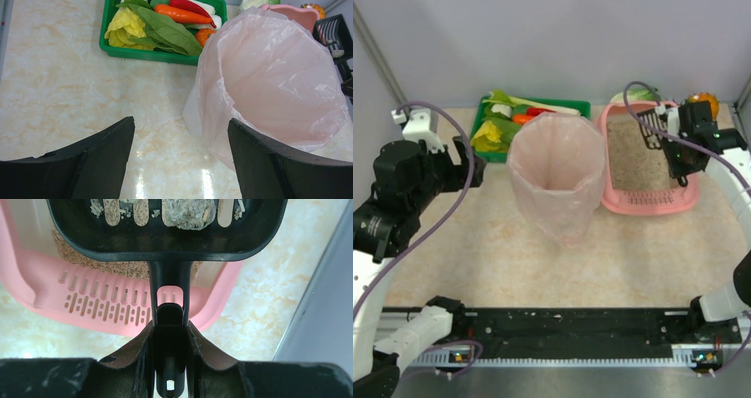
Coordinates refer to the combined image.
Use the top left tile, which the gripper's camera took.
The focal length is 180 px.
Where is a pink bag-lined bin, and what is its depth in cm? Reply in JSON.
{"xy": [270, 79], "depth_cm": 34.8}
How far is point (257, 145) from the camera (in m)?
0.091
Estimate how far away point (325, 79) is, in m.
0.294
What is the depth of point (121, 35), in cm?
46.3
